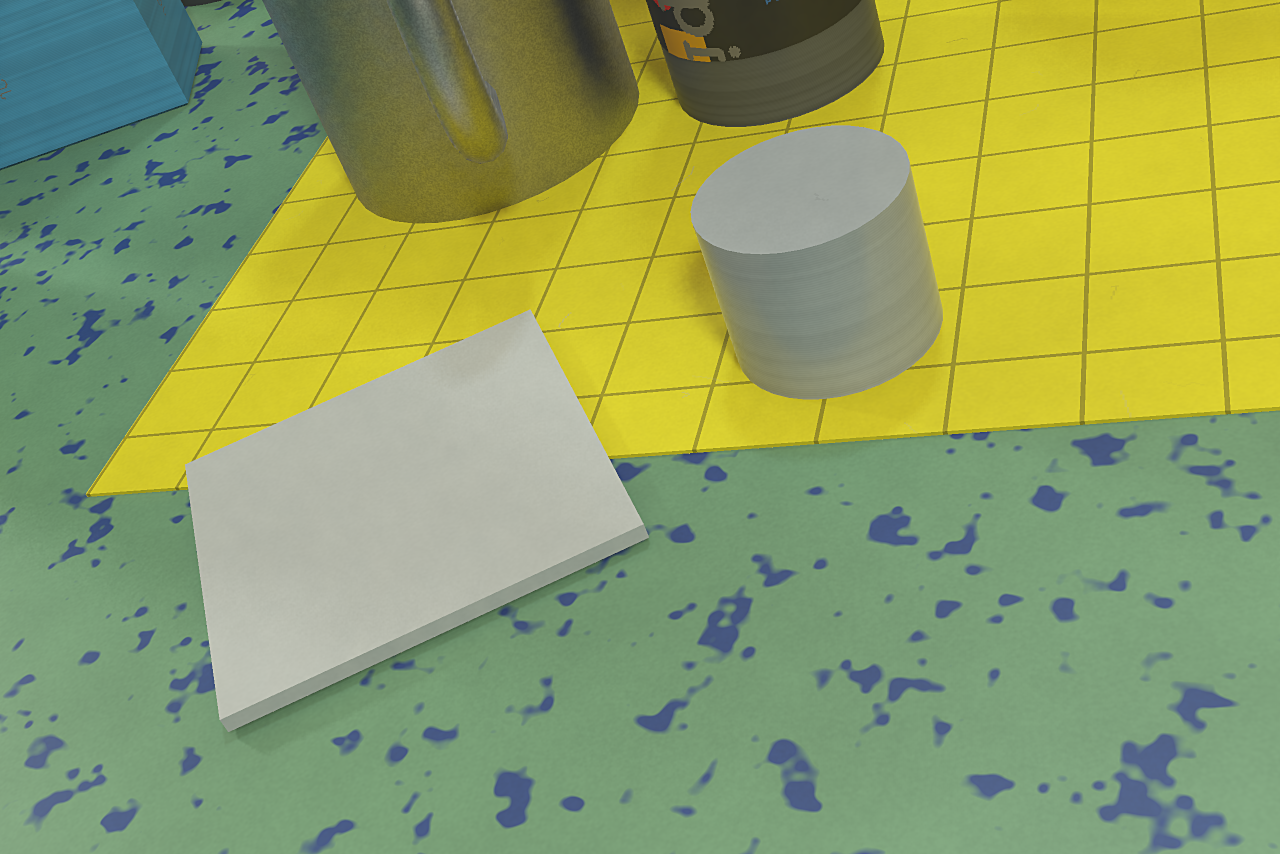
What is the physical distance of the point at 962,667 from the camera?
0.199m

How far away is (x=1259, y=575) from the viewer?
19.6cm

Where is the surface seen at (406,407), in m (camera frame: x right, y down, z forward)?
(-0.040, -0.003, 0.273)

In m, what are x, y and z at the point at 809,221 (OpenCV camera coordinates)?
(0.025, -0.030, 0.233)

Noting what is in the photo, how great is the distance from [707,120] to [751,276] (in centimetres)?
9.7

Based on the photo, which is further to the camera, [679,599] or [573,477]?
[573,477]

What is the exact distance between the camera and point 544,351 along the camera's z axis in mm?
273

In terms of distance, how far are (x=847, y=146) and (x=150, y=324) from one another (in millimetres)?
161

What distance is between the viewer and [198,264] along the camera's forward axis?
0.345 metres

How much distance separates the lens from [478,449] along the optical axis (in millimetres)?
258

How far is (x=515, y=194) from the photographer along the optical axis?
0.321m

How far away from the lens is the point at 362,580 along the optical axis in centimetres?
24.1

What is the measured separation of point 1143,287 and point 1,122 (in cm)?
30.2

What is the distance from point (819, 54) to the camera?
0.308 m

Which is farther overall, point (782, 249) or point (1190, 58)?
point (1190, 58)

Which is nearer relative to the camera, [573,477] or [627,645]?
[627,645]
